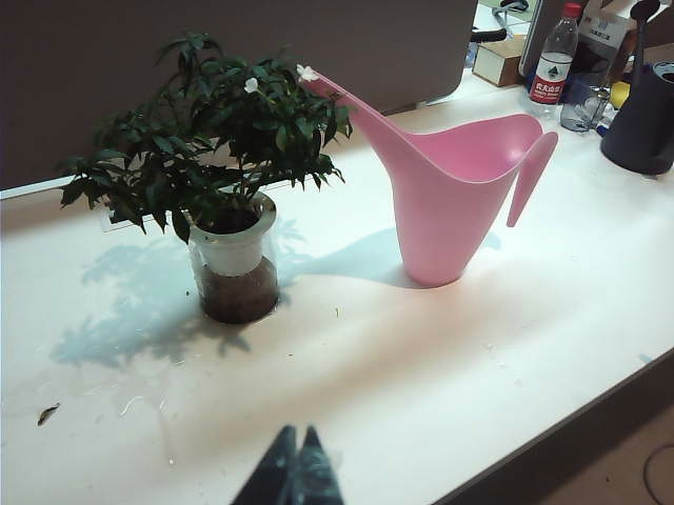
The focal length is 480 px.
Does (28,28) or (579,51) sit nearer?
(28,28)

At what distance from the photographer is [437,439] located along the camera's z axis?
0.499m

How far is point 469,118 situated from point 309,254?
1.938 feet

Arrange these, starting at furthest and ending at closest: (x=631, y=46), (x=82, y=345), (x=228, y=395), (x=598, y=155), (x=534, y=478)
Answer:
1. (x=631, y=46)
2. (x=534, y=478)
3. (x=598, y=155)
4. (x=82, y=345)
5. (x=228, y=395)

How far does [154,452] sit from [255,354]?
5.78 inches

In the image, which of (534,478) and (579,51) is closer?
(534,478)

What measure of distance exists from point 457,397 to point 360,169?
1.614 ft

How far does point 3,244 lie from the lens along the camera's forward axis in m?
0.694

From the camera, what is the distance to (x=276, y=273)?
0.638 m

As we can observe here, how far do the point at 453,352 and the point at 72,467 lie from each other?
421mm

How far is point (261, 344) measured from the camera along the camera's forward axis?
1.905ft

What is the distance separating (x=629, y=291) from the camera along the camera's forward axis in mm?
681

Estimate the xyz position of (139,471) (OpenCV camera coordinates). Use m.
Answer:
(-0.198, 0.209, 0.460)

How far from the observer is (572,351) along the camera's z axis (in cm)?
59.4

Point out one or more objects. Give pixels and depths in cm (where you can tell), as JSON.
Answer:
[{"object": "dark watering can", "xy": [642, 127], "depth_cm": 90.5}, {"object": "plant", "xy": [211, 148], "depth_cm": 44.0}, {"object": "dry leaf", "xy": [47, 413], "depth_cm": 49.9}, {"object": "water bottle", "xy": [553, 65]}, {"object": "cardboard box", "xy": [501, 60], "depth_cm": 120.4}]

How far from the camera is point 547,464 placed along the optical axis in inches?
42.45

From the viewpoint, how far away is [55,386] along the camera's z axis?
52.5 cm

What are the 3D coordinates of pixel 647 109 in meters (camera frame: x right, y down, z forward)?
(0.561, -0.268, 0.894)
